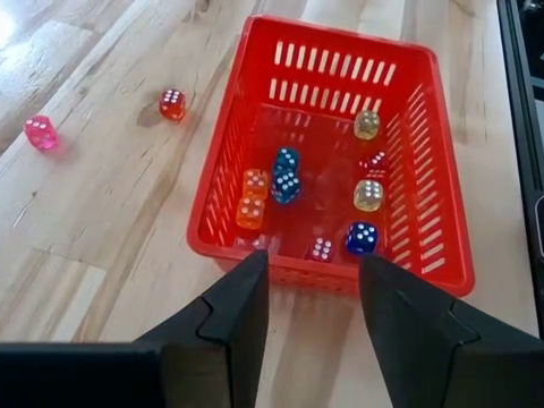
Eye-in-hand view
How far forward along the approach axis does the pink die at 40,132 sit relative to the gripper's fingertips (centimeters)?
11.2

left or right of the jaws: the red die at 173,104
left

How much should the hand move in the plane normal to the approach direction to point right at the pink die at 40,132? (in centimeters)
left by 14.6 and up by 2.5

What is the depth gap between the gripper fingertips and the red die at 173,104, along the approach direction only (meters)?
0.142

